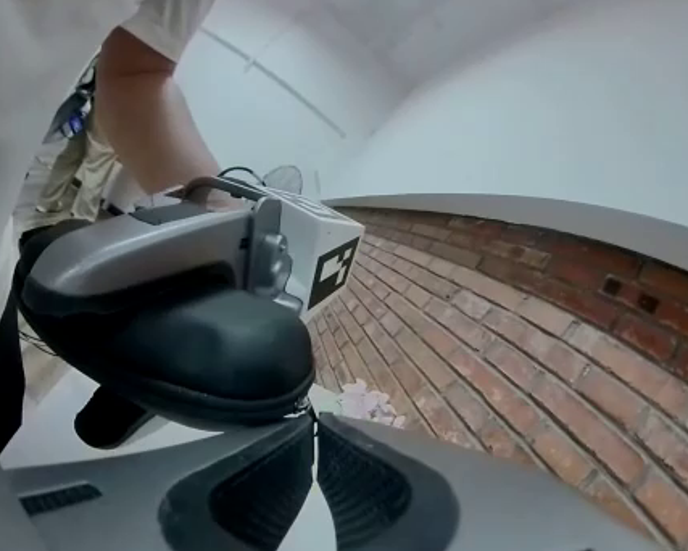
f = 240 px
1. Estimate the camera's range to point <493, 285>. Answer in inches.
approximately 21.6 in
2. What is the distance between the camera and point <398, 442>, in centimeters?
approximately 6.1 cm
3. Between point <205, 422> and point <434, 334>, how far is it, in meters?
approximately 0.599 m
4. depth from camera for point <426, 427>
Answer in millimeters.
approximately 445 mm
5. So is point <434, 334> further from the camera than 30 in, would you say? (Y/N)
N
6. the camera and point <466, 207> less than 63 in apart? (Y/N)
Y
